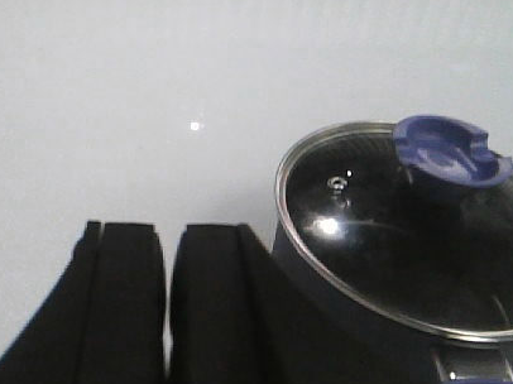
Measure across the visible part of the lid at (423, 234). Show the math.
Real span ≈ 11.8 cm
Endpoints: (423, 116), (423, 329)
Apparent span = 329 − 116 = 213 px
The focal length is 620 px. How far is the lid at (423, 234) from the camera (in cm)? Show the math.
Depth = focal length × real span / apparent span = 620 × 11.8 / 213 = 34.3 cm
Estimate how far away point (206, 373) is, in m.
0.08
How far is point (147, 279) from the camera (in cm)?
9.8
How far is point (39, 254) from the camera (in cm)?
44.7
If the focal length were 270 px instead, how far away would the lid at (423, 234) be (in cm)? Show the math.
Depth = focal length × real span / apparent span = 270 × 11.8 / 213 = 15.0 cm
